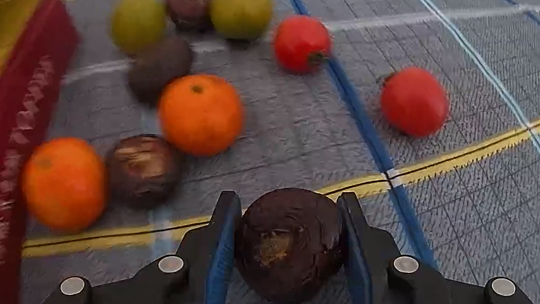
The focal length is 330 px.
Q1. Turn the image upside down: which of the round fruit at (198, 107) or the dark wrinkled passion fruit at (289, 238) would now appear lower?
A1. the round fruit

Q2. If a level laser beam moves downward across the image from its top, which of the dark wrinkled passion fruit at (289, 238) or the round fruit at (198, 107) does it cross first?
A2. the round fruit

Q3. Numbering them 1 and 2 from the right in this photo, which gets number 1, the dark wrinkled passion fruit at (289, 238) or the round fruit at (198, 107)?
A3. the dark wrinkled passion fruit

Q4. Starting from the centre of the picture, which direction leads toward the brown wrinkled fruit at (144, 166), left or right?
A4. left

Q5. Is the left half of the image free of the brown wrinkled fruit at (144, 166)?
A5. no

